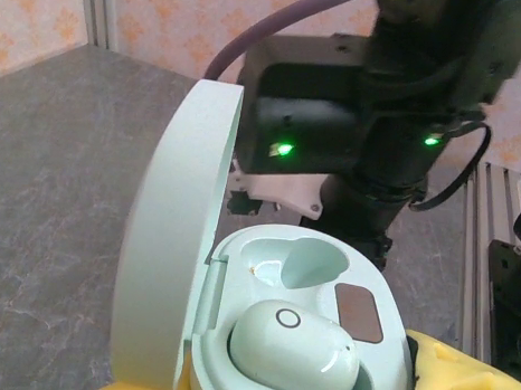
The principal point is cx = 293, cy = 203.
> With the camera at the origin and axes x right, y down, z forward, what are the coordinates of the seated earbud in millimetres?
(-1, 22, 66)
